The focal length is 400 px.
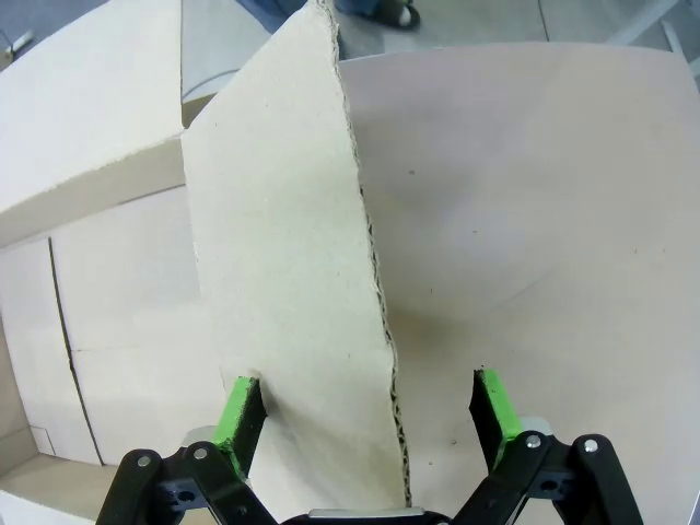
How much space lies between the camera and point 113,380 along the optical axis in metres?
0.31

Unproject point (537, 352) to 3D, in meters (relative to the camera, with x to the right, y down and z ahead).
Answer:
(0.140, 0.061, 0.271)

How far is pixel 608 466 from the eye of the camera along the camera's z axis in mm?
77

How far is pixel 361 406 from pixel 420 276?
176 mm

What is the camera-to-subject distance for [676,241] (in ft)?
0.82

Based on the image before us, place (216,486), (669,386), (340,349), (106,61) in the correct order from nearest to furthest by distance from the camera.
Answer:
(216,486)
(340,349)
(106,61)
(669,386)

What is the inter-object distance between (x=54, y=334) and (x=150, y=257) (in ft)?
0.50

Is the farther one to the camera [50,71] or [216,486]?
[50,71]

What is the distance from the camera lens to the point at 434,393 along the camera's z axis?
0.28 m

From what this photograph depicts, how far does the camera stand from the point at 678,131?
244 mm

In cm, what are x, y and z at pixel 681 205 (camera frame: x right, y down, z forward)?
(28.1, -5.7, 24.9)

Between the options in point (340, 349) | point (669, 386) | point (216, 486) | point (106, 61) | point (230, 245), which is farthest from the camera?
point (669, 386)

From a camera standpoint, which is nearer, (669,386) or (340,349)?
(340,349)

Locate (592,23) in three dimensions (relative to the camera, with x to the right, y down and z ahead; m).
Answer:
(0.806, -0.829, 0.958)

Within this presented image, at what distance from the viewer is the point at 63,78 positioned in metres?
0.20

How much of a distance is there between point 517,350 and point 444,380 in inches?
2.34

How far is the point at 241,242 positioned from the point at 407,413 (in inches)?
7.98

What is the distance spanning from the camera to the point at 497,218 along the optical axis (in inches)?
10.57

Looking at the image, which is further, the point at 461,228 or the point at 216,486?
the point at 461,228

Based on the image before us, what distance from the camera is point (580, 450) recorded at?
86 mm

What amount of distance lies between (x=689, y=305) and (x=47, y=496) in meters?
0.61

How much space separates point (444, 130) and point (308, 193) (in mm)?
191

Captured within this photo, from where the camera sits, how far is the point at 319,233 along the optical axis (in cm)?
11.3
